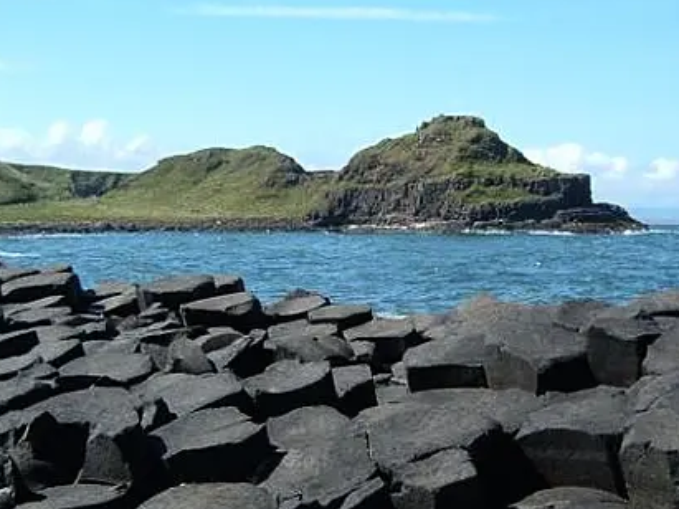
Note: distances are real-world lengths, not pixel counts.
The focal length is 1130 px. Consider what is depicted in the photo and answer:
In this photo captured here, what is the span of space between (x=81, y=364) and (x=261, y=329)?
3629mm

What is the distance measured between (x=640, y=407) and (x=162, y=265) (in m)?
47.0

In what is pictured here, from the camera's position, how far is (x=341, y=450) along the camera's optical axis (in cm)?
807

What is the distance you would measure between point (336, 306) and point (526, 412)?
22.8ft

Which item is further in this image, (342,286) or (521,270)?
(521,270)

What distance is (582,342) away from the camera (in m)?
10.0

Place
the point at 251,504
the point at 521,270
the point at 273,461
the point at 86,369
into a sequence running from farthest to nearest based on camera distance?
the point at 521,270 > the point at 86,369 > the point at 273,461 > the point at 251,504

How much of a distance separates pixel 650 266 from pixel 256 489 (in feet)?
159

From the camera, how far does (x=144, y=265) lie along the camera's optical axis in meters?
52.6

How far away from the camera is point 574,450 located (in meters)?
7.58

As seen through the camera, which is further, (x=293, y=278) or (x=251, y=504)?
(x=293, y=278)

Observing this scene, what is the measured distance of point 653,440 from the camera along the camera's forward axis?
6.68 metres

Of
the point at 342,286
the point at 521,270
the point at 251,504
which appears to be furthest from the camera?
the point at 521,270

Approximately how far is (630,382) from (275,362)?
13.9ft

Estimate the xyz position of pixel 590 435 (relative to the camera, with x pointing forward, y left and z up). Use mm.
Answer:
(7486, -1688, -1217)

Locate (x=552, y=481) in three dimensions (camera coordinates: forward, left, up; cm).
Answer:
(772, -148, -157)

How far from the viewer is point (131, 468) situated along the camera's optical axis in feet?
26.6

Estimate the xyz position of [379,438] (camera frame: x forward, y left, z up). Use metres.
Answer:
(7.87, -0.28, -1.29)

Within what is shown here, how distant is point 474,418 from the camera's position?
783 cm

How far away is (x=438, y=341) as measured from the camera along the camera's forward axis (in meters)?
11.4

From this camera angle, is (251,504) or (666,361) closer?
(251,504)

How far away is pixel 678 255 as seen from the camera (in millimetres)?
66916

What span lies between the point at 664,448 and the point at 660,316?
5769 mm
